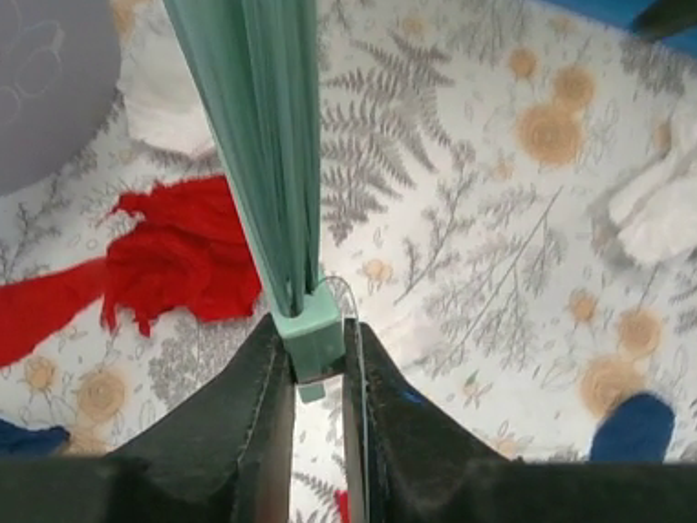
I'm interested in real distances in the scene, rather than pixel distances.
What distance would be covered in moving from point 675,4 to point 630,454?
34.7 cm

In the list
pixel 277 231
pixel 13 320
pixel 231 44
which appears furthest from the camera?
pixel 13 320

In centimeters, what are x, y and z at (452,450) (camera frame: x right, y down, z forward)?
(1.2, 2.1, 8.2)

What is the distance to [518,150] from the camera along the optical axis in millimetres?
483

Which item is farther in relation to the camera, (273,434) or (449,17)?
(449,17)

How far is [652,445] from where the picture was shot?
0.436 metres

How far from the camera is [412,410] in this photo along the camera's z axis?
95mm

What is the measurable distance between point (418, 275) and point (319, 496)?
0.479 feet

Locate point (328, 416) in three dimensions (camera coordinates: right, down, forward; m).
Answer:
(-0.012, 0.092, 0.429)

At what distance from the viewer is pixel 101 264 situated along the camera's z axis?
437mm

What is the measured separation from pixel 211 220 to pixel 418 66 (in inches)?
7.22

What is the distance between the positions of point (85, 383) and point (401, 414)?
37.0 cm

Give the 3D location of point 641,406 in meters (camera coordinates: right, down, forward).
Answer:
(0.178, 0.088, 0.442)

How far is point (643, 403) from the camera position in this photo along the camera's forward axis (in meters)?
0.443

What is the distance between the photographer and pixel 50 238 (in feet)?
1.450

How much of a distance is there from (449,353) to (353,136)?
154mm

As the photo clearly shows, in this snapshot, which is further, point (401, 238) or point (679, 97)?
point (679, 97)

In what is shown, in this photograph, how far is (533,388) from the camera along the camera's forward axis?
1.454 feet

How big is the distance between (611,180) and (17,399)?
0.401 meters

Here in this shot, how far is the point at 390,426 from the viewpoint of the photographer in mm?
89

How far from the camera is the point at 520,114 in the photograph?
0.490 meters

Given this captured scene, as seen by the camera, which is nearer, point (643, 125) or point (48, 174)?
point (48, 174)

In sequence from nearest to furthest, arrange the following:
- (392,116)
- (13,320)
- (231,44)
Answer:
(231,44)
(13,320)
(392,116)
